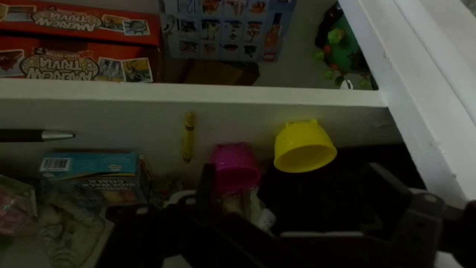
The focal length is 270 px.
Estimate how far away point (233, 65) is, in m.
0.545
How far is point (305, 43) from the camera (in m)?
0.535
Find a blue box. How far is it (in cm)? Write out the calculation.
Location: (224, 30)
Edges: (163, 31), (286, 31)
Apparent size = 286 − 163 = 123 px
Real size ≈ 20.7 cm
Distance = focal length × real size ÷ apparent size = 270 × 20.7 ÷ 123 = 45.4 cm
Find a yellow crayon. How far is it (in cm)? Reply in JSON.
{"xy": [190, 116], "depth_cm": 24.8}
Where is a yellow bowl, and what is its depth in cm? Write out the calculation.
Location: (305, 149)
Edges: (275, 150), (331, 142)
Apparent size = √((331 − 275)² + (150 − 142)²) = 57 px
Real size ≈ 5.3 cm
Distance = focal length × real size ÷ apparent size = 270 × 5.3 ÷ 57 = 25.1 cm
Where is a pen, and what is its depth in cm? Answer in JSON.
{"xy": [10, 135], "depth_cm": 24.8}
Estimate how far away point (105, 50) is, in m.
0.424
